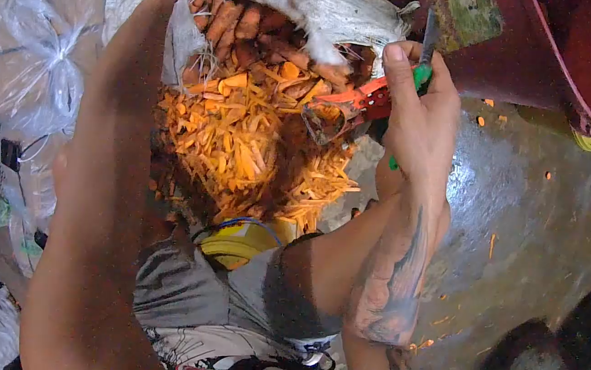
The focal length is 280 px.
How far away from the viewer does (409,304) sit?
286mm

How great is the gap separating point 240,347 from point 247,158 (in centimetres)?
36.7

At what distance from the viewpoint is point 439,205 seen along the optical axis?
0.235 meters

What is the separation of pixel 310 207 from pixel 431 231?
539mm

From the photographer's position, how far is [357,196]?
0.840 metres

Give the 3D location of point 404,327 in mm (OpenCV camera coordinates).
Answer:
(142, 177, 298)

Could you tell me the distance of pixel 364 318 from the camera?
0.305 metres

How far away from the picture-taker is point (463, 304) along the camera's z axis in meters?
0.925

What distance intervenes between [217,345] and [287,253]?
206mm

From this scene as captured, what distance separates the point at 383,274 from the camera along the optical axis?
0.937 ft

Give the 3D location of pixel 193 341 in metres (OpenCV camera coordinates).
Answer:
(-0.159, 0.258, 0.382)

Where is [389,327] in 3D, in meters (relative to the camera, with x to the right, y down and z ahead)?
(0.120, 0.173, 0.295)

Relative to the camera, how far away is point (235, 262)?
556 millimetres

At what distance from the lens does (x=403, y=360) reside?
0.920 feet

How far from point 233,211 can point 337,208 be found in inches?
12.20

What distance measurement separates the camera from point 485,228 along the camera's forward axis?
0.824m
